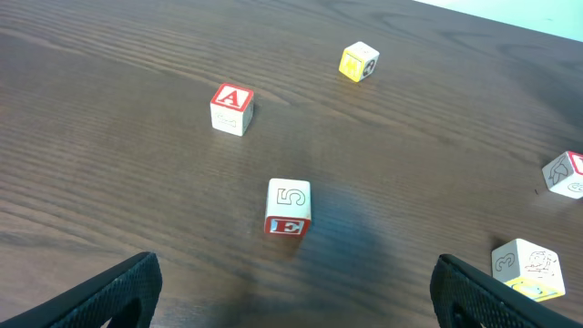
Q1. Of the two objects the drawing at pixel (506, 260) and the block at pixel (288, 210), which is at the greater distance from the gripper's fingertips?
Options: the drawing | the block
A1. the drawing

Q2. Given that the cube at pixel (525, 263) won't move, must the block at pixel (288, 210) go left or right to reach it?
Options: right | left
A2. right

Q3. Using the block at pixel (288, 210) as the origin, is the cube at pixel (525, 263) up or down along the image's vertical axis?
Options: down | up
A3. down

